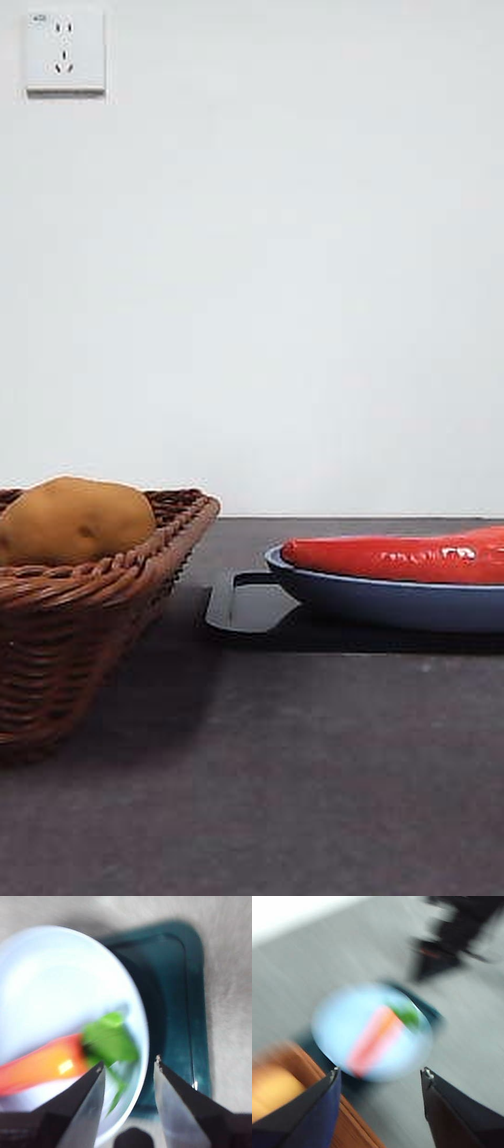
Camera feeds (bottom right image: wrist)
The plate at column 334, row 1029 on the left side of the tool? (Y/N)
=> Y
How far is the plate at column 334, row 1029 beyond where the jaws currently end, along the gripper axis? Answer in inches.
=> around 14.1 inches
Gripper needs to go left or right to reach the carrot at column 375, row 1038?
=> left
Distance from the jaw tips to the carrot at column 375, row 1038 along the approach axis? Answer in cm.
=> around 34.0 centimetres
